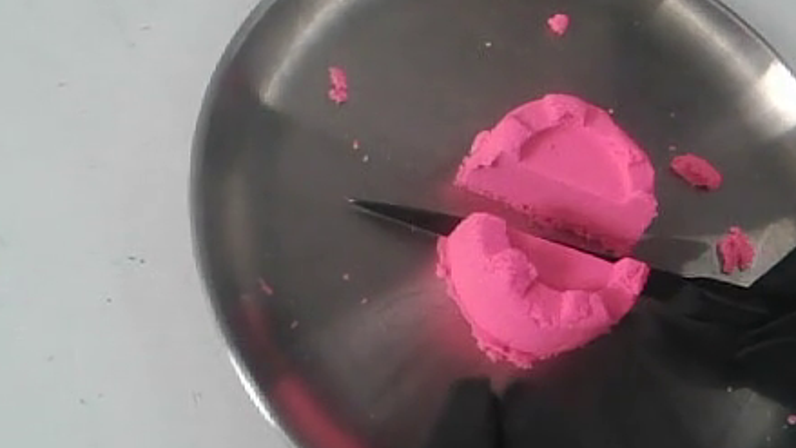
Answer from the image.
Q: is the pink dough near (533, 296) over 7 centimetres wide
Answer yes or no.
A: no
Q: How far is the plate from where the picture was taken? (Unit: cm) Tell me briefly.
A: Estimated at 28.7 centimetres.
Q: What would a ruler say the pink dough near (533, 296) is, lengthwise? (Unit: cm) Tell me briefly.
A: Looks like 6.1 centimetres.
